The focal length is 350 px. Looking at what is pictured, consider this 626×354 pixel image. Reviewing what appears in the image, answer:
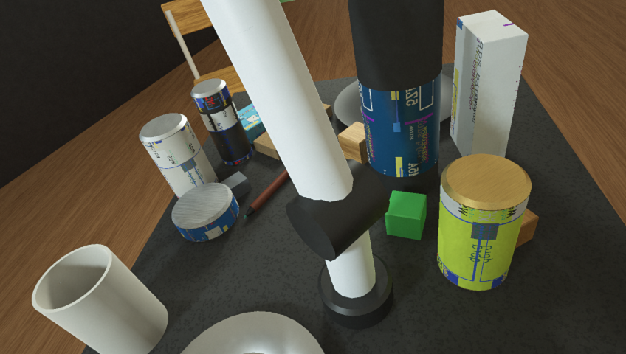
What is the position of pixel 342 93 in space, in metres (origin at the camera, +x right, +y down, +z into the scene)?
(0.054, -0.156, 0.648)

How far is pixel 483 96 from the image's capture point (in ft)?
1.27

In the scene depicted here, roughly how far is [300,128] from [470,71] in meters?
0.27

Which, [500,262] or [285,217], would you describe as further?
[285,217]

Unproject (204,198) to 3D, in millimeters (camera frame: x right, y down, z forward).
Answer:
(-148, 30, 471)

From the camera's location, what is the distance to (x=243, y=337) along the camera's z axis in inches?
13.34

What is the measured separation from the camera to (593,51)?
2.15 m

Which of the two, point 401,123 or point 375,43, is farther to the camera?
point 401,123

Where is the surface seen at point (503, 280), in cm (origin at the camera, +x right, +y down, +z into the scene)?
(18.3, 9.9, 33.3)

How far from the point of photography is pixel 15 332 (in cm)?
146.2

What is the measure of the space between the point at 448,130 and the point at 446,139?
0.068 ft

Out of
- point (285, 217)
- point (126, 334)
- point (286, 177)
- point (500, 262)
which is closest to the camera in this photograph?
point (500, 262)

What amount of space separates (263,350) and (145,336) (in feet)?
0.40

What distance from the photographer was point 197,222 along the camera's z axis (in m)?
0.44

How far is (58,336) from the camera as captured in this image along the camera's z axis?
1.40 metres

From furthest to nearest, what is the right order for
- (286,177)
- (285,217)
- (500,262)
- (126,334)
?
(286,177) > (285,217) > (126,334) > (500,262)

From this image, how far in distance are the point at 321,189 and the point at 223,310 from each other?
0.719 feet

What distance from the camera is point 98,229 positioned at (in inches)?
73.14

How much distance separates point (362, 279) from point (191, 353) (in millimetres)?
182

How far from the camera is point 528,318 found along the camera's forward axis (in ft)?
1.01

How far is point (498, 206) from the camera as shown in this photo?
25.8cm

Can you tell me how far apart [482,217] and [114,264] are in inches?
12.55
